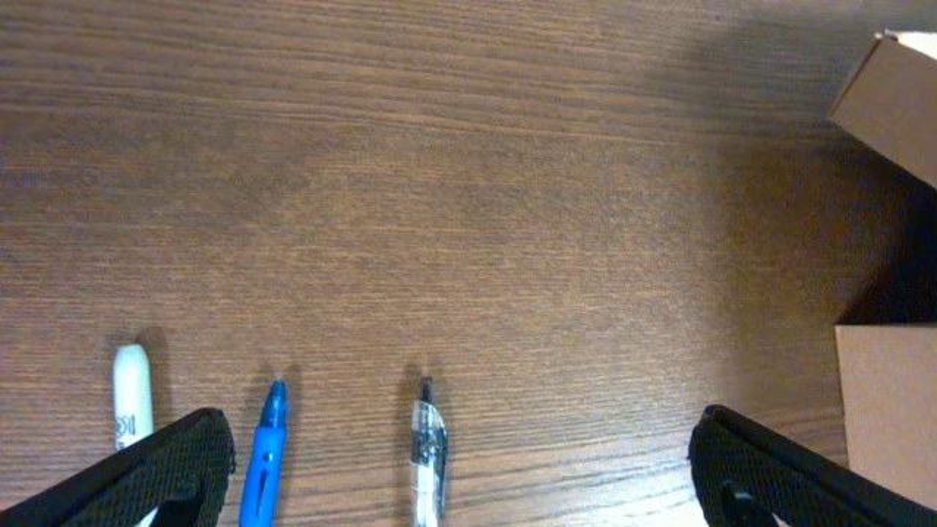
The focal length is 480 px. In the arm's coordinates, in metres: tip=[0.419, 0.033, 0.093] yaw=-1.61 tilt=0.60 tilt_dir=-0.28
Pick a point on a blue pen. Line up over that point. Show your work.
Blue pen: at (261, 483)
Where the gripper would land: (428, 376)
Gap right in the picture ≈ -0.061 m
Gap up in the picture ≈ -0.036 m
Picture right, in the arm's axes = (cos(yaw), sin(yaw)) = (cos(-1.61), sin(-1.61)) = (-0.039, -0.999)
Picture up, in the arm's axes = (-sin(yaw), cos(yaw)) = (0.999, -0.039)
Move = gap right × picture right + gap up × picture up = -0.061 × (-0.039, -0.999) + (-0.036) × (0.999, -0.039) = (-0.034, 0.062) m
Target = tip + move = (0.419, 0.033) + (-0.034, 0.062) = (0.385, 0.095) m
Distance to move = √((-0.034)² + 0.062²) = 0.071 m
Lined up before moving (within 0.02 m)? 0.071 ≥ 0.02, so no
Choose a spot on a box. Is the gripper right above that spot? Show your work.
Box: at (883, 110)
Where the gripper would land: (428, 376)
Gap right in the picture ≈ 0.197 m
Gap up in the picture ≈ 0.116 m
Picture right, in the arm's axes = (cos(yaw), sin(yaw)) = (cos(-1.61), sin(-1.61)) = (-0.039, -0.999)
Picture up, in the arm's axes = (-sin(yaw), cos(yaw)) = (0.999, -0.039)
Move = gap right × picture right + gap up × picture up = 0.197 × (-0.039, -0.999) + 0.116 × (0.999, -0.039) = (0.108, -0.201) m
Target = tip + move = (0.419, 0.033) + (0.108, -0.201) = (0.527, -0.168) m
Distance to move = √(0.108² + (-0.201)²) = 0.228 m
Lined up (within 0.02 m)? 0.228 ≥ 0.02, so no
